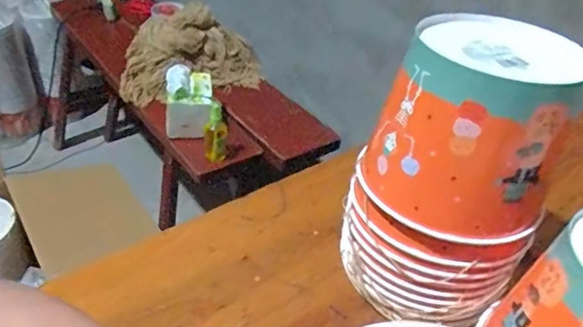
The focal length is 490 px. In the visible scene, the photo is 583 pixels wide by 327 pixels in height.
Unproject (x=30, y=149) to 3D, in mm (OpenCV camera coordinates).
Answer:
(-936, -51, 1705)

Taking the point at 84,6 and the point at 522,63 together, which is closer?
the point at 522,63

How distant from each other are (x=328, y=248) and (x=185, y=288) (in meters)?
0.163

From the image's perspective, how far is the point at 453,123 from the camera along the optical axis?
0.372 metres

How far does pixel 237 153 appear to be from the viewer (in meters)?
1.005

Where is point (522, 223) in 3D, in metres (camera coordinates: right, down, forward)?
(0.190, 0.050, 0.423)

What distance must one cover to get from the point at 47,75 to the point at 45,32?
0.140 meters

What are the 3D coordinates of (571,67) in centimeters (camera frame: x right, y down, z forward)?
(20.6, -7.1, 38.6)

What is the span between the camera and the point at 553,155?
0.723 m

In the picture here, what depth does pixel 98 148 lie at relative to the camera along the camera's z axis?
5.888 ft

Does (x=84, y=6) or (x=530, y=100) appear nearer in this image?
(x=530, y=100)

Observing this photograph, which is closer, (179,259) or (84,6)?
(179,259)

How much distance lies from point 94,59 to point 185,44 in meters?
0.677

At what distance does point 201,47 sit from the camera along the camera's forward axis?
46.63 inches

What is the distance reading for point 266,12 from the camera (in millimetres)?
1292

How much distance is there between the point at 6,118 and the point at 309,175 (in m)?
1.529

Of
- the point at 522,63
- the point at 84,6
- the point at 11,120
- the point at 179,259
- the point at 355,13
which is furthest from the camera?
the point at 11,120

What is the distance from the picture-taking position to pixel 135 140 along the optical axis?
73.10 inches

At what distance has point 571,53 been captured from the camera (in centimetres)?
39.5

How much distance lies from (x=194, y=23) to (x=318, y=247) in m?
0.792

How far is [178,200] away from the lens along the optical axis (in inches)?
41.55

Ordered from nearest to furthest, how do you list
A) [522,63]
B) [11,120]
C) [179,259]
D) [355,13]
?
[522,63]
[179,259]
[355,13]
[11,120]

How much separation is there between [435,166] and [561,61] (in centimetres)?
12.1
